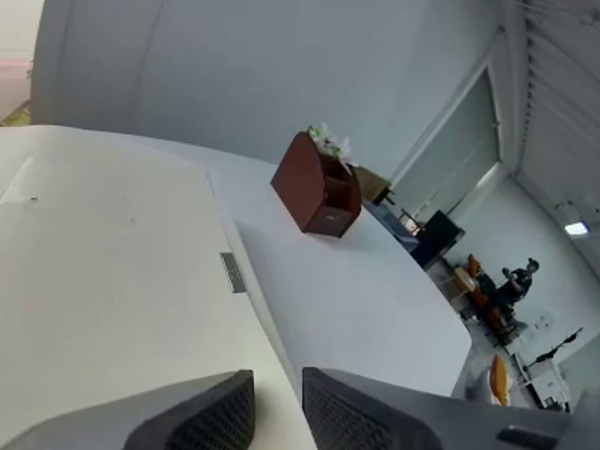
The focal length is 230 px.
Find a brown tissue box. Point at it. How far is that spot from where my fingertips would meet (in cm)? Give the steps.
Where the fingertips would meet: pixel (291, 364), depth ≈ 11.0 cm
Brown tissue box: pixel (318, 184), depth ≈ 33.7 cm
Ahead = object depth - fingertip depth = 33.7 - 11.0 = 22.7 cm
Right of the fingertips ≈ 5.7 cm
Down from the fingertips ≈ -16.7 cm
Total distance = √(ahead² + right² + down²) = √(22.7² + 5.7² + (-16.7)²) = 28.8 cm
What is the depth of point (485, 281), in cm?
356.5
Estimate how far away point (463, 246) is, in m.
4.054
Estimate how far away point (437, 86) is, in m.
1.163
